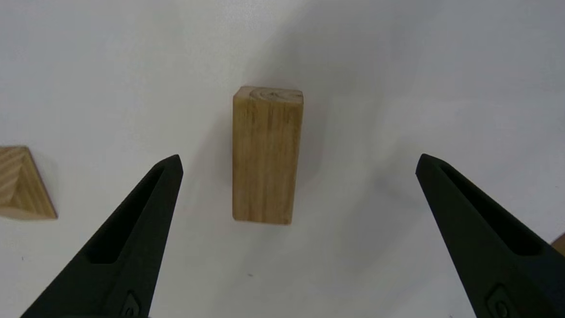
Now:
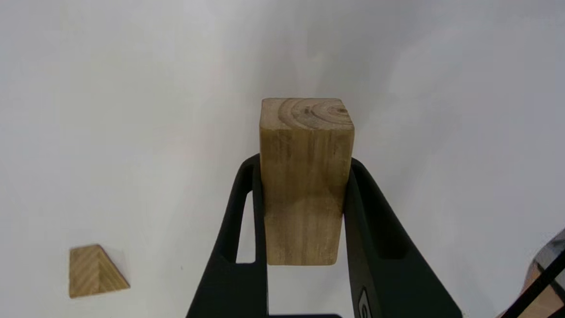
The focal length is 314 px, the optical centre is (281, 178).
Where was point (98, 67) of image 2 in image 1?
out of view
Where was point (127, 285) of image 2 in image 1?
[53, 213]
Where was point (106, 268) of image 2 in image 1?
[29, 179]
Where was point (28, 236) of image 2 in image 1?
out of view
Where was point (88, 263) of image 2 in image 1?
[6, 167]
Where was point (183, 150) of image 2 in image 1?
[163, 30]
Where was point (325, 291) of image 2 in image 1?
[295, 259]
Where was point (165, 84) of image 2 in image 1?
out of view
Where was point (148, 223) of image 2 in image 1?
[97, 128]
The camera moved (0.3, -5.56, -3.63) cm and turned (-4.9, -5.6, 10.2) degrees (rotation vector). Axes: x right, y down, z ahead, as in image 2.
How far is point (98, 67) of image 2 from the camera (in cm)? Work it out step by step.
Match in image 1: out of view, so can't triangulate
Depth by eye ≈ 15.8 cm
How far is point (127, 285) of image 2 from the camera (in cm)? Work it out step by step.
Match in image 1: (53, 213)
Lens distortion: small
Without the rotation = (53, 213) rotated by (4.9, 5.6, -10.2) degrees = (105, 219)
Shift in y = 219 - 285 = -66 px
Pixels from centre = 219 - 178 = 41 px
Depth = (focal length * move down - pixels from centre * move ahead) / shift = (314 * (-5.56) - 41 * (-3.63)) / (-66) = (-1745.84 - (-148.83)) / (-66) = -1597.01 / (-66) = 24.2 cm
